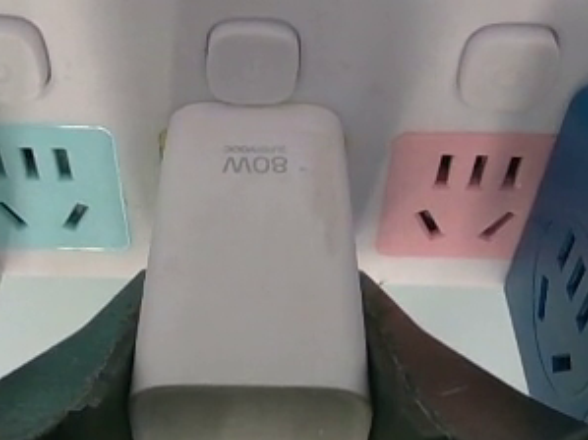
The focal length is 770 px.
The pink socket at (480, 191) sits 145 mm from the camera.
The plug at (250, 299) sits 111 mm from the camera.
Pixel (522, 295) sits 154 mm from the camera.
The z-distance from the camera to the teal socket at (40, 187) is 144 mm.
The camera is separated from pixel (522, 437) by 79 mm.
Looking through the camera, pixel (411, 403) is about 90 mm away.
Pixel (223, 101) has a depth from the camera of 129 mm.
